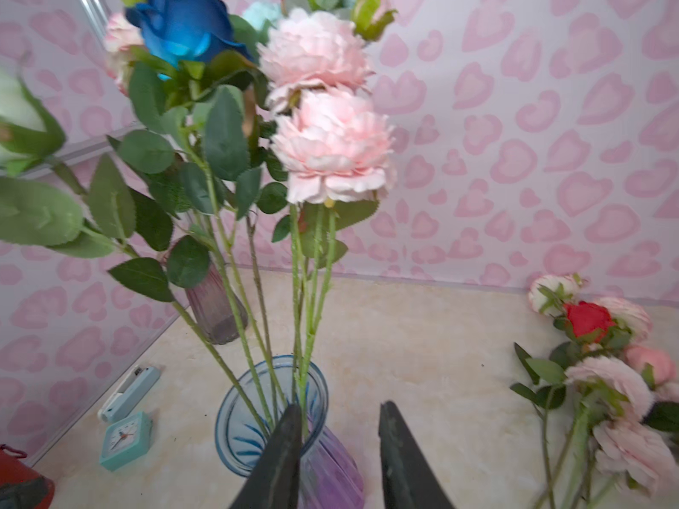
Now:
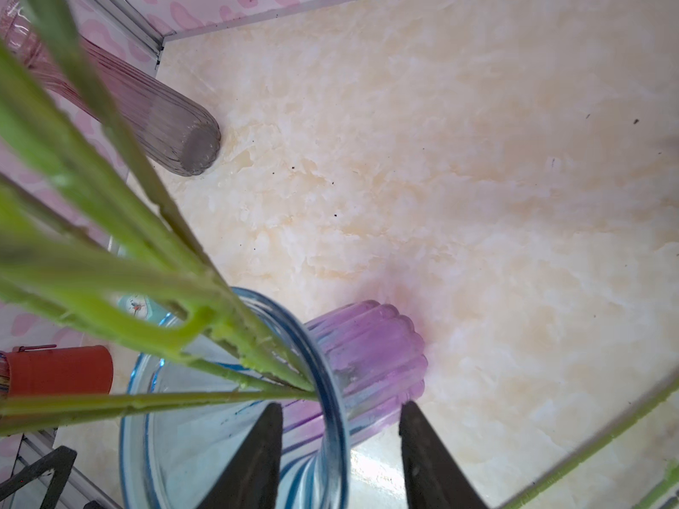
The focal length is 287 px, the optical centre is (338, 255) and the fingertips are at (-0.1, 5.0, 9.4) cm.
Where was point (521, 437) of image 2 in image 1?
out of view
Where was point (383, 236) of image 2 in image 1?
[344, 408]
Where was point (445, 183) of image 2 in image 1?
[386, 380]
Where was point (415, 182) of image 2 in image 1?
[369, 376]
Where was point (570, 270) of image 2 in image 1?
[457, 445]
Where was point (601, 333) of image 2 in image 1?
[478, 491]
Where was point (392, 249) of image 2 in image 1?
[349, 418]
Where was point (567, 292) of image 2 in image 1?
[456, 461]
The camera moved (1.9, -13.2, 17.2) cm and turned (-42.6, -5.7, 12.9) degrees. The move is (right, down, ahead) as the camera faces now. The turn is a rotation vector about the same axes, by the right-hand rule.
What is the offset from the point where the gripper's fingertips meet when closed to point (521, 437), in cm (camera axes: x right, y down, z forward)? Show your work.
In image 1: out of view, so can't triangulate
Estimated depth ≈ 24.2 cm
Right of the camera ≈ 15.5 cm
Down from the camera ≈ 14.4 cm
From the fingertips = (right, down, depth) - fingertips = (15.5, 14.4, 24.2) - (-0.1, 5.0, 9.4) = (15.6, 9.4, 14.8) cm
Between the fingers? no
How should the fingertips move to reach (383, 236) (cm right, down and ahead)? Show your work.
In image 1: (344, 408)
Lens distortion: small, but non-square pixels can throw off triangulation
Estimated depth ≈ 31.8 cm
Right of the camera ≈ 4.9 cm
Down from the camera ≈ -1.9 cm
From the fingertips = (right, down, depth) - fingertips = (4.9, -1.9, 31.8) - (-0.1, 5.0, 9.4) = (5.0, -6.9, 22.4) cm
Between the fingers? no
